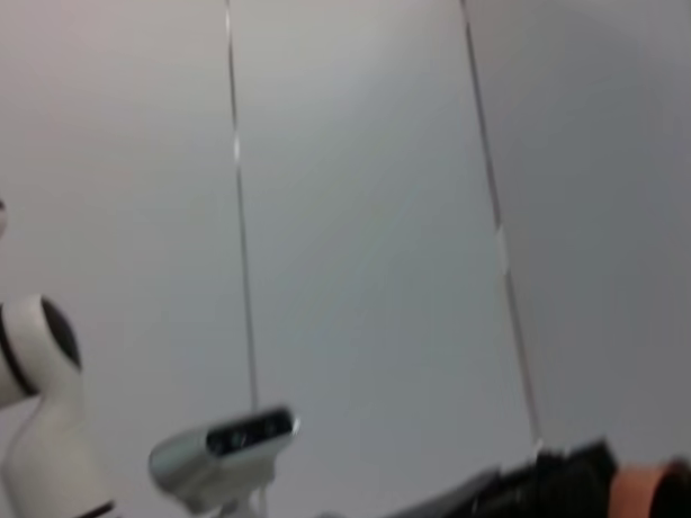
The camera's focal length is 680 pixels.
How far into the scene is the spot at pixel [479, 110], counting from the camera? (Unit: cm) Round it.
105 centimetres

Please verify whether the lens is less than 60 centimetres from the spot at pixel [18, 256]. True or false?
false

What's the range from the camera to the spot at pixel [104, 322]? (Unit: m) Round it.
0.82 metres

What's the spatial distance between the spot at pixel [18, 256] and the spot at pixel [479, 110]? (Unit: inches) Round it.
27 inches

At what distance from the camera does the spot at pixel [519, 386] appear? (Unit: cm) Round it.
96 centimetres

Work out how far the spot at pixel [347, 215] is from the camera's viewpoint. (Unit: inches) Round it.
37 inches

